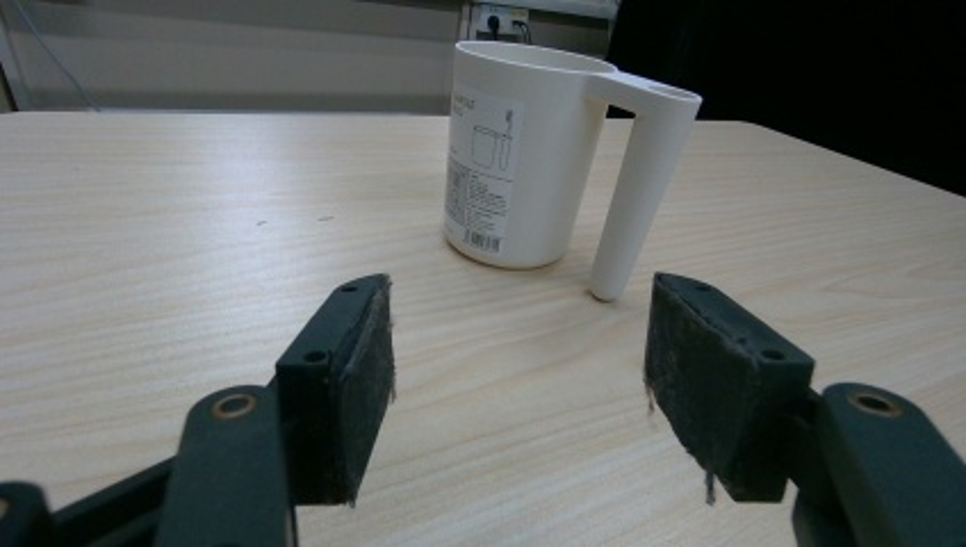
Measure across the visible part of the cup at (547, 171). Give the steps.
Real size ≈ 11.3 cm
Opposite edges: (516, 268), (584, 56)
Size in the image = √((584 - 516)² + (268 - 56)²) = 223 px
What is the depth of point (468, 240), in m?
0.248
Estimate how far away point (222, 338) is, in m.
0.176
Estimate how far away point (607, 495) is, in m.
0.145
